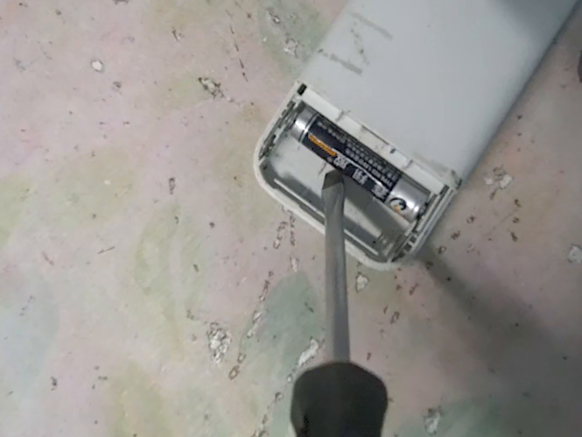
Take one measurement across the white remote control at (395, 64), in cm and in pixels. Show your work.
True span ≈ 5.4 cm
Edges: (332, 25), (498, 128)
Apparent span = sqrt((498 - 332)^2 + (128 - 25)^2) = 195 px
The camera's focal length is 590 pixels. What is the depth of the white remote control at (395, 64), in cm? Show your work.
Distance = focal length * true span / apparent span = 590 * 5.4 / 195 = 16.3 cm
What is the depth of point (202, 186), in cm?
18.0
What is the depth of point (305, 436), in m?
0.097
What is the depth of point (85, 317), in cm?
17.9
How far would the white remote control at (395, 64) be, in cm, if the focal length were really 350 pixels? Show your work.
Distance = focal length * true span / apparent span = 350 * 5.4 / 195 = 9.7 cm
